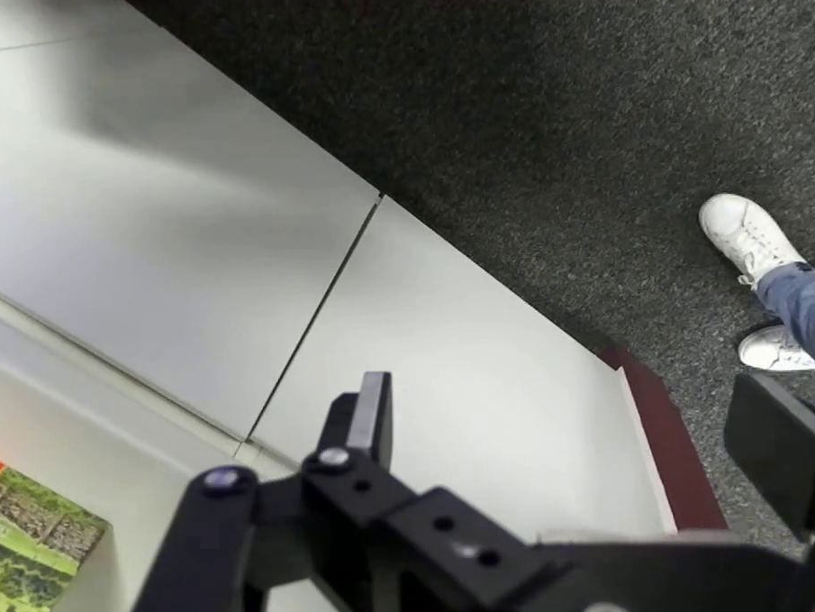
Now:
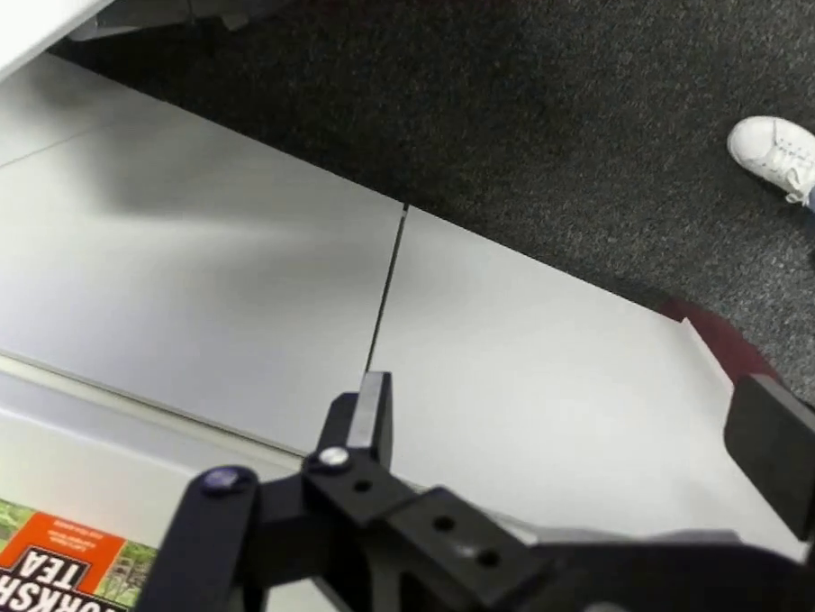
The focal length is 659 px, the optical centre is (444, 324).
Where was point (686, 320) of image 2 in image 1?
[621, 369]
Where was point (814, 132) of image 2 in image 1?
[780, 224]
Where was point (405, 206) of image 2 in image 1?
[380, 194]
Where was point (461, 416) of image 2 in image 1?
hidden
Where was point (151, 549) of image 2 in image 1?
[30, 481]
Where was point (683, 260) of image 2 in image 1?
[633, 312]
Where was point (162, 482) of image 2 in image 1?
[56, 418]
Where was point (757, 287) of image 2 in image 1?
[695, 354]
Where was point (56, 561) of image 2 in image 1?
out of view
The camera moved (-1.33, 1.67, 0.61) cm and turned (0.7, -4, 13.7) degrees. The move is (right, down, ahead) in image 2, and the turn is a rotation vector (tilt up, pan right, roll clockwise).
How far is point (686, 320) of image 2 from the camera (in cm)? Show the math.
Same point in image 1: (621, 369)
Lens distortion: small
Without the rotation = (621, 369) rotated by (-0.7, 4, -13.7) degrees = (678, 328)
Disparity in x = 678 - 686 = -8 px, too small to triangulate
Depth by eye ≈ 139.2 cm
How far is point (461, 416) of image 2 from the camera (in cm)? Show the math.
Same point in image 1: hidden, so can't triangulate
Depth by eye ≈ 69.1 cm
